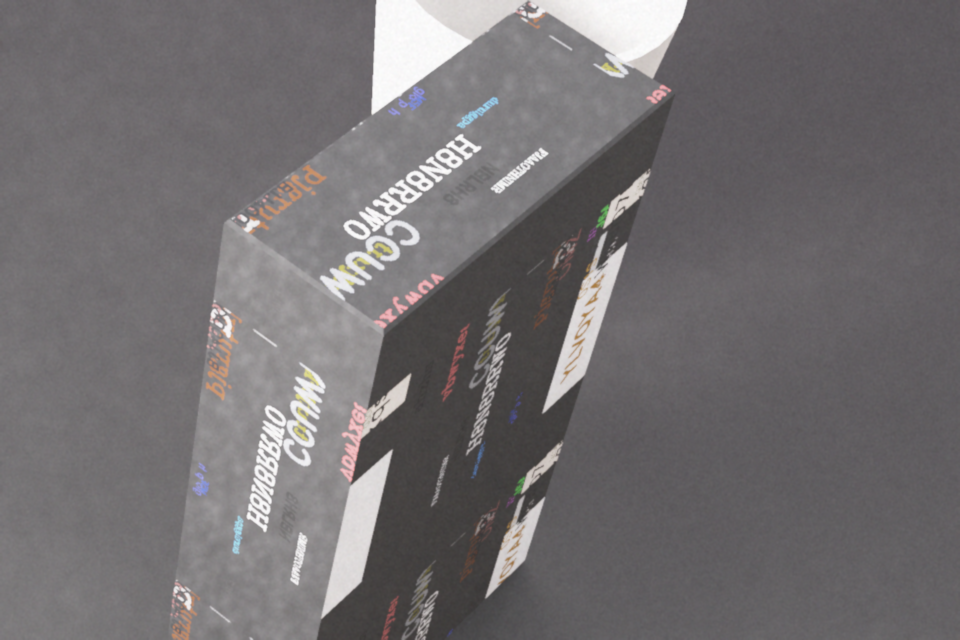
**Determine whether point (369, 578) is positioned at a distance of less than 92 centimetres from the camera. (Y/N)**
Y

**At what distance from the camera does point (445, 597) appear (centimeters)?**
54.5

**Of point (74, 435) and point (284, 637), which one is farther from the camera?**
point (74, 435)

**Quick one: depth of point (243, 455) (centimeters)?**
46.0

**At what distance from the camera does point (589, 398) appear (centimeters)?**
62.9

